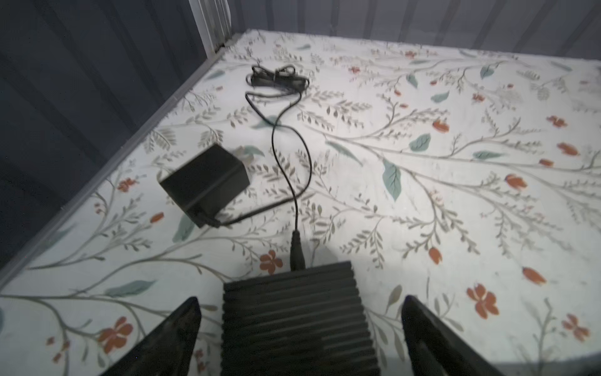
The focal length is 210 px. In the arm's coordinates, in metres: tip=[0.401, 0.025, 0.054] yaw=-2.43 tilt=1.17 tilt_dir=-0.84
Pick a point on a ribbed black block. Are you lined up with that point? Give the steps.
Ribbed black block: at (293, 325)
Going straight down, the gripper lands at: (299, 313)
Gap right in the picture ≈ -0.003 m
Gap up in the picture ≈ -0.004 m
Picture right, in the arm's axes = (cos(yaw), sin(yaw)) = (cos(-2.43), sin(-2.43)) = (-0.757, -0.653)
Picture up, in the arm's axes = (-sin(yaw), cos(yaw)) = (0.653, -0.757)
Move = gap right × picture right + gap up × picture up = -0.003 × (-0.757, -0.653) + (-0.004) × (0.653, -0.757) = (0.000, 0.005) m
Target = tip + move = (0.401, 0.025) + (0.000, 0.005) = (0.401, 0.030) m
Distance to move = √(0.000² + 0.005²) = 0.005 m
Lined up (within 0.02 m)? 0.005 < 0.02, so yes
